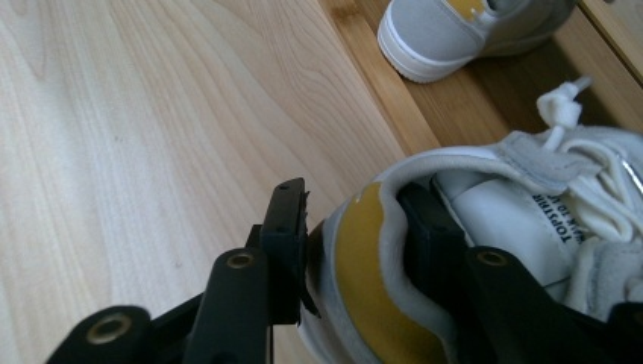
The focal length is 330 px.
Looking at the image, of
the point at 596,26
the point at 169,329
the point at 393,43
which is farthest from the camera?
the point at 596,26

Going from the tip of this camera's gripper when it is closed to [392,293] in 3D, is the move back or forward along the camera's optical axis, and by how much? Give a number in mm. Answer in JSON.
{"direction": "back", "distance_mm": 41}

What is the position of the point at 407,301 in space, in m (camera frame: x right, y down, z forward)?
(0.019, 0.025, 0.071)

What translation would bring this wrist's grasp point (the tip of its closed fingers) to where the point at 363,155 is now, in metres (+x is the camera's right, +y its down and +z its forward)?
(0.018, -0.026, 0.097)

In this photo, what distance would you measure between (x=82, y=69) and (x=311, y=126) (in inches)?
5.62

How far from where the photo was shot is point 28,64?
0.637ft

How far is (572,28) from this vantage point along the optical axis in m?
0.268

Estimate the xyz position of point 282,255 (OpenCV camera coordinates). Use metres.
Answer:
(-0.009, 0.017, 0.077)

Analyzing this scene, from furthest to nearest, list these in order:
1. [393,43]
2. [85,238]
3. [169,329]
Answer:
[393,43]
[85,238]
[169,329]

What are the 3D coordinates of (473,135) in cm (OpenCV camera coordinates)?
(10.5, -3.2, 22.4)

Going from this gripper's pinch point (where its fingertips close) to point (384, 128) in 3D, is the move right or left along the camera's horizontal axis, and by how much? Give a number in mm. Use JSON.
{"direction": "right", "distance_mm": 33}

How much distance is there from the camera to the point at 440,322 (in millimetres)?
70

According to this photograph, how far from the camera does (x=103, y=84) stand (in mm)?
197

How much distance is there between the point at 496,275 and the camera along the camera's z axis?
0.208 ft

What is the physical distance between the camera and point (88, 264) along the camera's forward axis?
0.552ft

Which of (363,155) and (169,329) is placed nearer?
(169,329)

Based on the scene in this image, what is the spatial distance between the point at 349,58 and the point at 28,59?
0.650 feet

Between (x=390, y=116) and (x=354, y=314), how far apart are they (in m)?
0.161

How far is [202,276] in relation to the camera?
0.573 feet

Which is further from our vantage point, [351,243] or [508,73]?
[508,73]

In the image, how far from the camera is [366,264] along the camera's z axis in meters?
0.076

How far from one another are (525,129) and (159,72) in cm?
25.0

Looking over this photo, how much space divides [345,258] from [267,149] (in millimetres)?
132

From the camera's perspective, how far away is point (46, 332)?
15.7 centimetres

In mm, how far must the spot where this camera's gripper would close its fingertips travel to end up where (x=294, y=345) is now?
99

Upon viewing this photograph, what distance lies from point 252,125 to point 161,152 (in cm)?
5.5
